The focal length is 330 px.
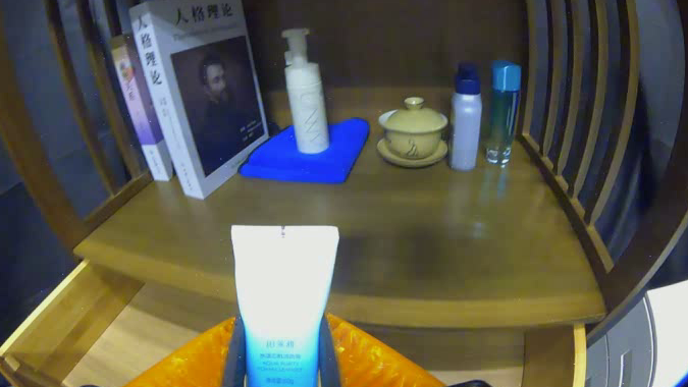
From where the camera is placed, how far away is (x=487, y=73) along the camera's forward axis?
1.427 ft

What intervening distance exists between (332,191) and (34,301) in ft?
3.126

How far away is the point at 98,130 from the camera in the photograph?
329 mm

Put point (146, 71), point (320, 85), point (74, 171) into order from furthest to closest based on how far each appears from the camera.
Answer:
1. point (74, 171)
2. point (320, 85)
3. point (146, 71)

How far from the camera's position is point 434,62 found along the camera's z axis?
448 millimetres

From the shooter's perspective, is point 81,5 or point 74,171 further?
point 74,171

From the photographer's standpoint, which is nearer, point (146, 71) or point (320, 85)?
point (146, 71)

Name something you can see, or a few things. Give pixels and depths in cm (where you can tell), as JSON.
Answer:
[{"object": "clear blue-capped bottle", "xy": [504, 110]}, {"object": "countertop", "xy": [432, 247], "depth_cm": 28.5}, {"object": "slatted side rail", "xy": [75, 95], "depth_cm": 28.1}, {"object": "white-and-blue squeeze tube", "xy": [281, 329], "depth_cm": 11.9}, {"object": "portrait cover", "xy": [203, 90], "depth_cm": 34.7}, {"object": "open drawer", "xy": [65, 319], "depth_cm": 25.4}]

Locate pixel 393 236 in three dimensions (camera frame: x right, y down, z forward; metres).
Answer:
(0.047, 0.046, 0.304)

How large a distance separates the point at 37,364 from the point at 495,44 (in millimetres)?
757

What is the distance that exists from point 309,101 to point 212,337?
35.1cm

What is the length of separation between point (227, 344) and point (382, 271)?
17.5cm

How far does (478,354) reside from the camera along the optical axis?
11.44 inches

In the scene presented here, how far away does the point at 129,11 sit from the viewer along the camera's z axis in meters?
0.249

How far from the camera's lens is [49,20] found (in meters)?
0.212

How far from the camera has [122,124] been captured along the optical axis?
0.365 meters

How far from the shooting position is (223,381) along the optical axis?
82mm

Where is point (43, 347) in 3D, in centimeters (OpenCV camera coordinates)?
(-31.4, 20.9, 21.4)
